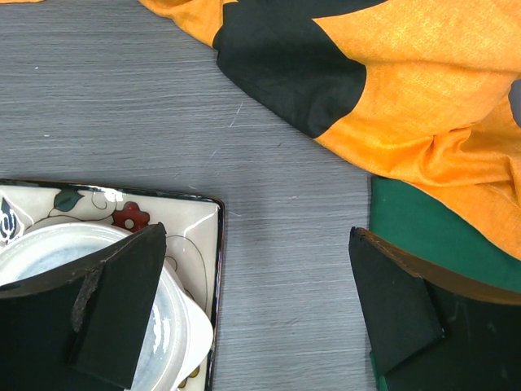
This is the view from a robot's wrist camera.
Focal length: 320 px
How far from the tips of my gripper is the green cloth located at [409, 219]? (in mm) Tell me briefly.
My estimate: 204 mm.
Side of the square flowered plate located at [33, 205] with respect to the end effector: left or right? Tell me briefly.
Left for the square flowered plate.
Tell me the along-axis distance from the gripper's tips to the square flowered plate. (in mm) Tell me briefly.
Around 89 mm forward.
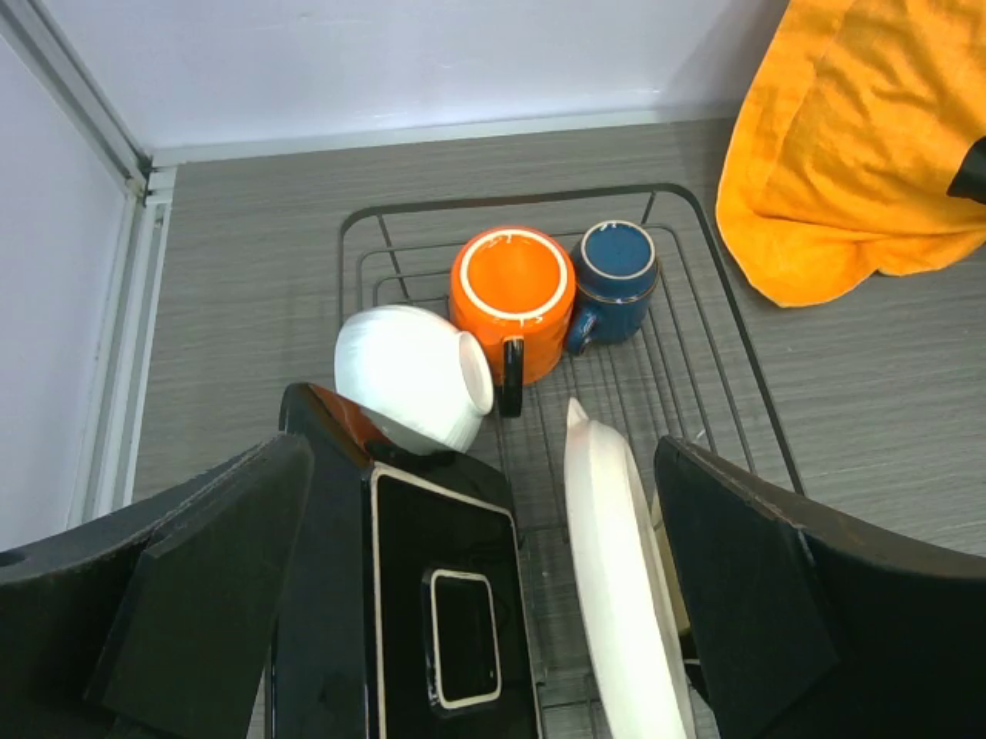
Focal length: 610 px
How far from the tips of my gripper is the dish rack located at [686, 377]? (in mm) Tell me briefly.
My estimate: 368 mm.
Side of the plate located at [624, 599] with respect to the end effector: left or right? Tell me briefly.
Right for the plate.
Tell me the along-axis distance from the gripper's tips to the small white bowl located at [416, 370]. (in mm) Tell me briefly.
Around 143 mm forward.
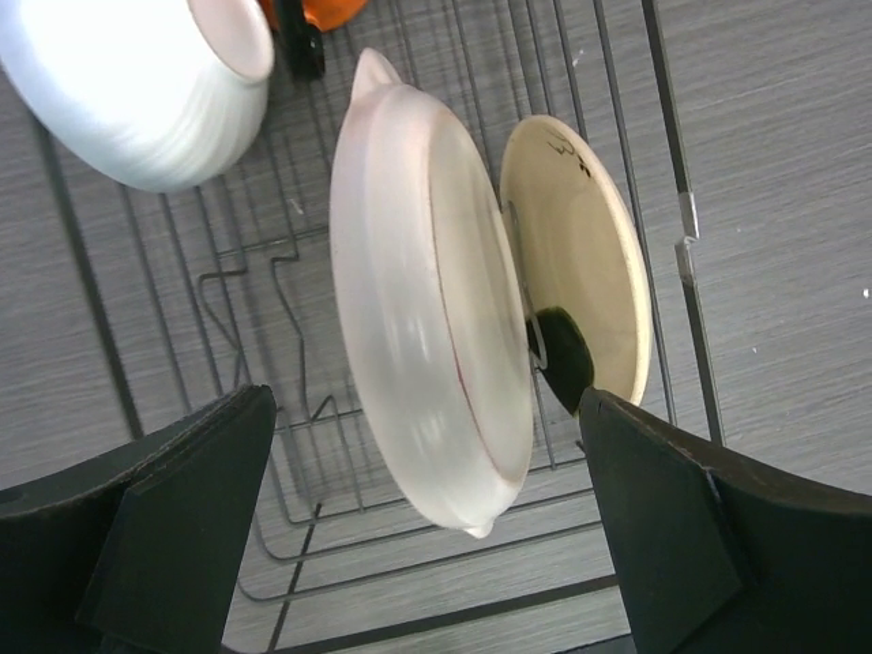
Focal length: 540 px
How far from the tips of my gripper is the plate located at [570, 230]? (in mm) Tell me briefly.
My estimate: 137 mm.
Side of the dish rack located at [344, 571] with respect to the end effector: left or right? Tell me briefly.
Left for the dish rack.
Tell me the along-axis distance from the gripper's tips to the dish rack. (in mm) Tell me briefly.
Around 22 mm forward.
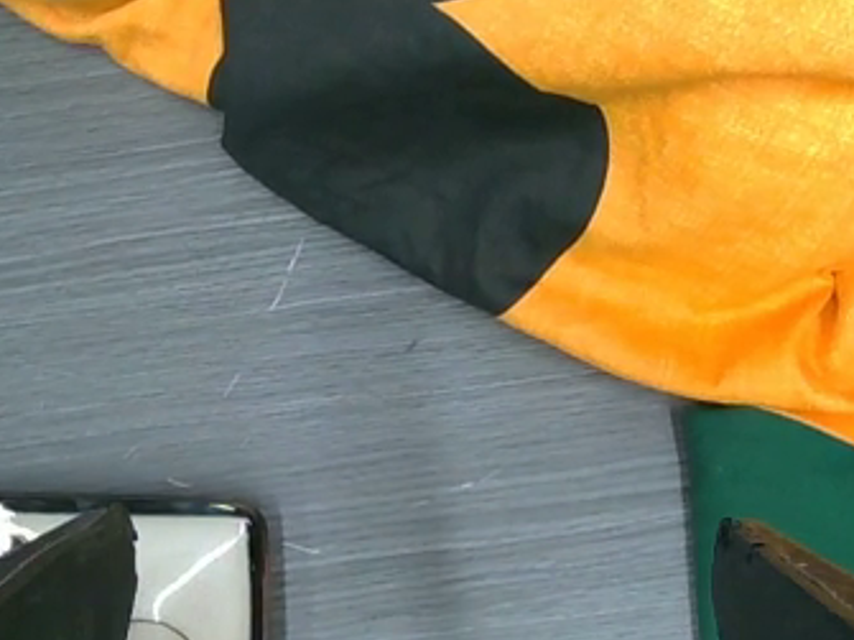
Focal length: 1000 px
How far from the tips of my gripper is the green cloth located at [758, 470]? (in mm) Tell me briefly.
My estimate: 206 mm.
